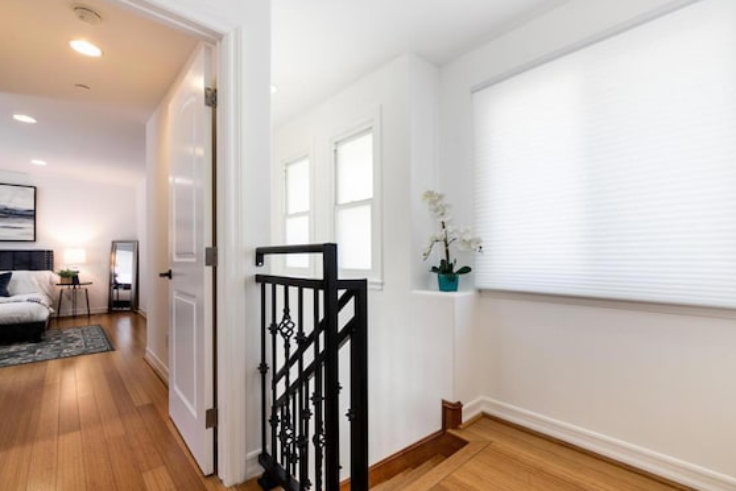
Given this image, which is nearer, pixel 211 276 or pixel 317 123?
pixel 211 276

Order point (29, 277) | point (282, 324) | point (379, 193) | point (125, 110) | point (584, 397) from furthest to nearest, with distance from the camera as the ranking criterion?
point (29, 277)
point (125, 110)
point (379, 193)
point (584, 397)
point (282, 324)

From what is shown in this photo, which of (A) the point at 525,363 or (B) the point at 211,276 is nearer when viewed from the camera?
(B) the point at 211,276

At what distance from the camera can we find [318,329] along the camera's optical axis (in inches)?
51.4

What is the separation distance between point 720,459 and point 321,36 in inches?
120

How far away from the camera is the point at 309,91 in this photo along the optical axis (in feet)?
10.1

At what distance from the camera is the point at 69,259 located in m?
6.10

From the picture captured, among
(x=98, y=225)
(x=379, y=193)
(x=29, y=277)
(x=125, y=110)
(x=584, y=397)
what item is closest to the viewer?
(x=584, y=397)

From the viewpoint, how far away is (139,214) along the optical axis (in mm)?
6750

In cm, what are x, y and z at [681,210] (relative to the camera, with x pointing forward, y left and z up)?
(154, -144, 16)

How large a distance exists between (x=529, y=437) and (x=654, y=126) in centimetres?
176

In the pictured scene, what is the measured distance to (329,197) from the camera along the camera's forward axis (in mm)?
3220

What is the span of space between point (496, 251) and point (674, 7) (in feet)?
4.76

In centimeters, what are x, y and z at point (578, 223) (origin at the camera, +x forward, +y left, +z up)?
(188, -117, 12)

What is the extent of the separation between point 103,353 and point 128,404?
174 cm

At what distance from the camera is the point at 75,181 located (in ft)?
20.7

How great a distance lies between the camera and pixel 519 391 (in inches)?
82.3

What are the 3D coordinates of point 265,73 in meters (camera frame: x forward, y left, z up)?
(1.72, 0.49, 0.83)

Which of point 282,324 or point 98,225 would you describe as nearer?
point 282,324

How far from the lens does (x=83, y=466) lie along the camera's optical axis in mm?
1738

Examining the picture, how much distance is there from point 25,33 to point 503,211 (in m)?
3.02

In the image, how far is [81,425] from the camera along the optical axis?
2.16 metres

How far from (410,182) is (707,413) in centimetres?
193
